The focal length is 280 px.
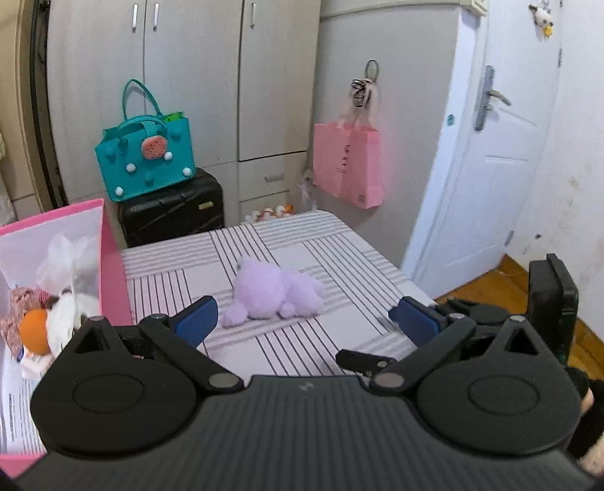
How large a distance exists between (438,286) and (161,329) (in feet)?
4.244

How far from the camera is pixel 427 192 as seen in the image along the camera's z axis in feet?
2.585

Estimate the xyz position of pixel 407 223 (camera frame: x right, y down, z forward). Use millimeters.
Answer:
(332, -34, 876)

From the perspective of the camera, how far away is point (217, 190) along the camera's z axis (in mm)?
888

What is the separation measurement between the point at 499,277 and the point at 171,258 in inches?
67.85

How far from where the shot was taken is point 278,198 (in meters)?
1.338

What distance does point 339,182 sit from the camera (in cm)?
101.3

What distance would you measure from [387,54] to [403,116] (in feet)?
0.756

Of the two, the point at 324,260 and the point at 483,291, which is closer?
the point at 324,260

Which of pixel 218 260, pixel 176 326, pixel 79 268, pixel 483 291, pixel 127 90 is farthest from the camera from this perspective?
pixel 483 291

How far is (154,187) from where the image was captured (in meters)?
0.784

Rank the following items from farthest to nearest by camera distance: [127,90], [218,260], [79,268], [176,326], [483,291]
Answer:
[483,291] → [127,90] → [218,260] → [79,268] → [176,326]

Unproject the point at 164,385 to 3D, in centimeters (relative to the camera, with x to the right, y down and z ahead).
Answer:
(-3.3, 3.5, 5.3)

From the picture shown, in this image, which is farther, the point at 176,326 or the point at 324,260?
the point at 324,260

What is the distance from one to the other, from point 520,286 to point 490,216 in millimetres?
650

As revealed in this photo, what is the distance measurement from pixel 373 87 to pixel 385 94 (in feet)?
0.168

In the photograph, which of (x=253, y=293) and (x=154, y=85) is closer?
(x=253, y=293)

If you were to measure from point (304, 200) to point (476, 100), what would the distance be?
2.732 ft

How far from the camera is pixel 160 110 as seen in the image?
2.679 feet

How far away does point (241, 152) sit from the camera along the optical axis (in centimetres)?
109.6

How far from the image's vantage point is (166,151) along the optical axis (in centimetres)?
75.2

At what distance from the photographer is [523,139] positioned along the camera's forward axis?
2.950 feet

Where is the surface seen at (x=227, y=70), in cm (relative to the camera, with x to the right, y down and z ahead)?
(-28.1, -59.2, 87.8)
